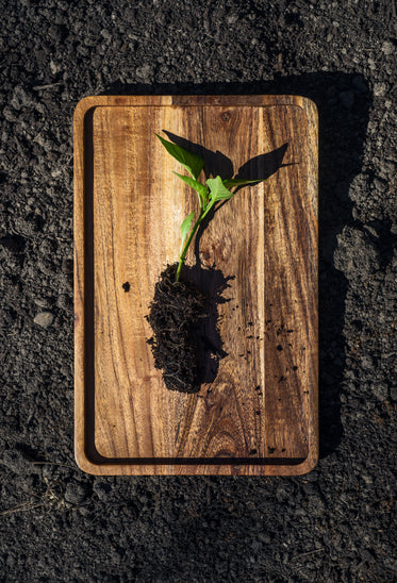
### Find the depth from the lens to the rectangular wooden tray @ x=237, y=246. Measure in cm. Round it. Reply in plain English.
From the viewpoint of this photo, the rectangular wooden tray @ x=237, y=246 is 50cm away.

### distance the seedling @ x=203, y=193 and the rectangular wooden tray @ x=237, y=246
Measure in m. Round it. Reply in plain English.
distance from the seedling @ x=203, y=193 to the rectangular wooden tray @ x=237, y=246 is roughly 0.06m

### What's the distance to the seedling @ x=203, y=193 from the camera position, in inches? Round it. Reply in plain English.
Measured from the camera, the seedling @ x=203, y=193 is 18in away.

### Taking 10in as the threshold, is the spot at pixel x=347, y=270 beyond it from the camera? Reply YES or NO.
YES.

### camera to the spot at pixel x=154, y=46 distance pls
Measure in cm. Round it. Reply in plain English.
The distance from the camera to the spot at pixel x=154, y=46 is 53cm.

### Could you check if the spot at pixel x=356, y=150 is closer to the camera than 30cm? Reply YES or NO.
NO.

